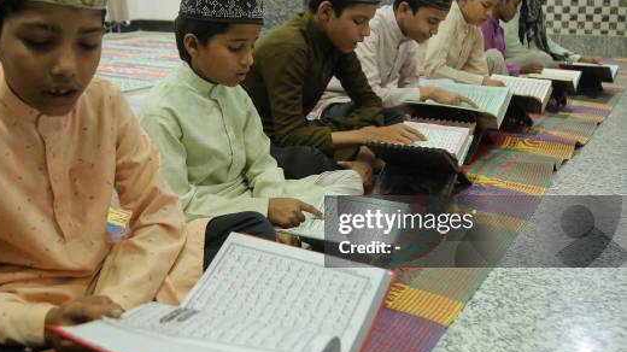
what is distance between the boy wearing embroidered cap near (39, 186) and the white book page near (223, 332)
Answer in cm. Close to 40 cm.
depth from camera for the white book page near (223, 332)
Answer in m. Close to 1.52 m.
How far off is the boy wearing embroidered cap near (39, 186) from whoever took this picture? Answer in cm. It's about 169 cm away.
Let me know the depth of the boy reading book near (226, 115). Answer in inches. 90 in from the camera.
